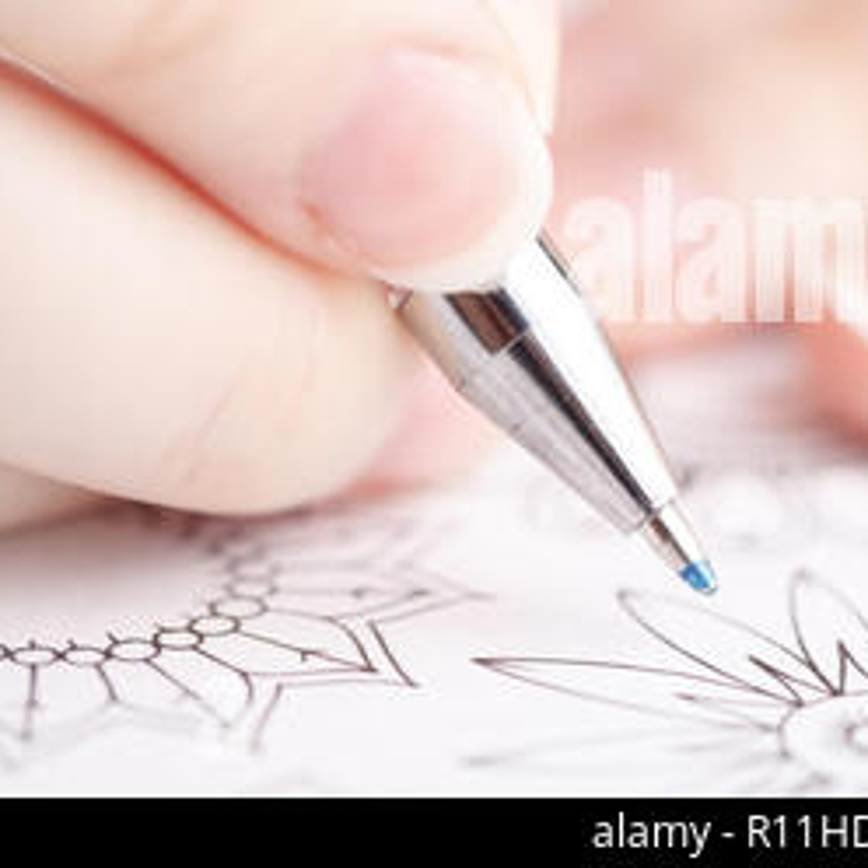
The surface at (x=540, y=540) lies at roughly 17.9 cm from the camera.
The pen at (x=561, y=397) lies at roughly 16.1 cm from the camera.
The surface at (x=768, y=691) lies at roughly 15.6 cm from the camera.
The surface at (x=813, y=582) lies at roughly 17.3 cm from the camera.
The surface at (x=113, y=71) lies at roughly 14.5 cm from the camera.
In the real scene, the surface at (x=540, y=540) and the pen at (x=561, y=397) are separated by 2.1 cm, point to point.
